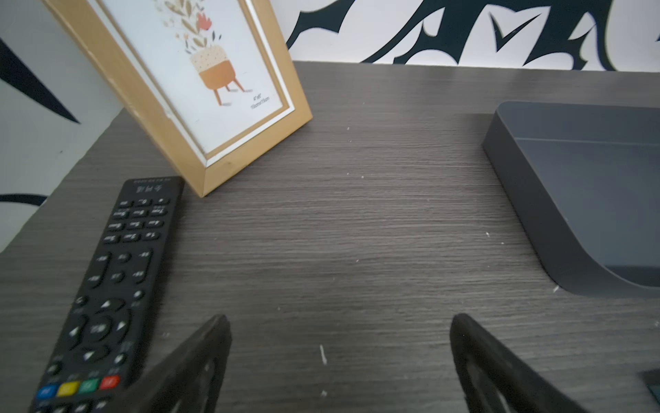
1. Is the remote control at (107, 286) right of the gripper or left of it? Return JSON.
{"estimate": "left"}
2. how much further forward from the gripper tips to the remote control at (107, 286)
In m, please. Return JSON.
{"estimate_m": 0.046}
